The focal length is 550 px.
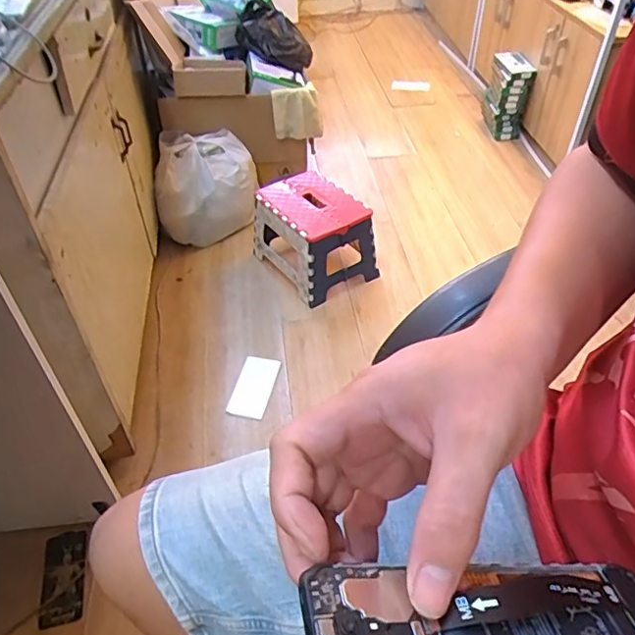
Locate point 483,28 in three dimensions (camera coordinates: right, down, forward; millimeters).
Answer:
(685, -1191, 2266)

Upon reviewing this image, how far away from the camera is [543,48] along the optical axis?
1.814 m

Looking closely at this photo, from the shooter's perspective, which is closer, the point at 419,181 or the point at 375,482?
the point at 375,482

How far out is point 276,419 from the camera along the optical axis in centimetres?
119.1

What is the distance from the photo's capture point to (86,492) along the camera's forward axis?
953mm

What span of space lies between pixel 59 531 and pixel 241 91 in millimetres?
1297

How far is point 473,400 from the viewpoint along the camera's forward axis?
22.5cm

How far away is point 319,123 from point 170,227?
556 millimetres

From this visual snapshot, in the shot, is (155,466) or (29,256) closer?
(29,256)

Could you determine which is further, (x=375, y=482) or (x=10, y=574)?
(x=10, y=574)

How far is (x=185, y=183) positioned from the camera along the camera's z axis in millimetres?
1539

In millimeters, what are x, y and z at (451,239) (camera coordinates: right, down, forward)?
(404, -233, 1650)

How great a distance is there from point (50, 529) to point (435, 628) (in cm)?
100.8

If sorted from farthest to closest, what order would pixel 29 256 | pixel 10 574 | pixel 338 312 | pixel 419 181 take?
1. pixel 419 181
2. pixel 338 312
3. pixel 10 574
4. pixel 29 256

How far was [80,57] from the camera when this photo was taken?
1092 mm

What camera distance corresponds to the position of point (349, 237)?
136.6cm

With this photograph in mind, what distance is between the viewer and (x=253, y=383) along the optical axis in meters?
1.234

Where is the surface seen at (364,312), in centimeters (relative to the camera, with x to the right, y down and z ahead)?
(12.2, -1.3, 141.5)

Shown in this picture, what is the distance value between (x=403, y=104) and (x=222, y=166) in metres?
1.089

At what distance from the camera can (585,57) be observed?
1.597 m

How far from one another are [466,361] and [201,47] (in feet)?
6.547

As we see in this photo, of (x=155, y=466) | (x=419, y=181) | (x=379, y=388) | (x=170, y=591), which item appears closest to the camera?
(x=379, y=388)

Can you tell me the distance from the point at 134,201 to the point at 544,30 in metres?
1.440
